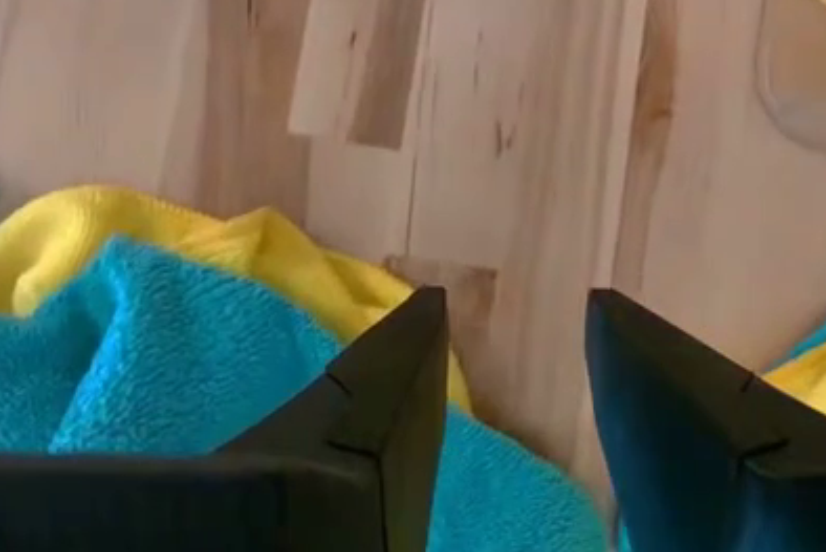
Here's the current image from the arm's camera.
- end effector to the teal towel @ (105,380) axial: 0.066 meters
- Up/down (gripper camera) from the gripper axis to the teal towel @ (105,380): Down
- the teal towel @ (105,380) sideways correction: Left: 0.112 meters
